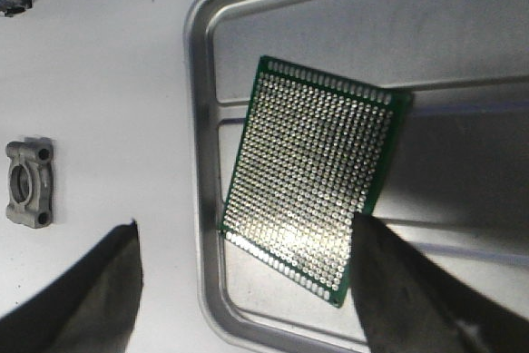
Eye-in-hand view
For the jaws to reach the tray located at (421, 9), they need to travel 6 cm right, 6 cm up and 5 cm forward.
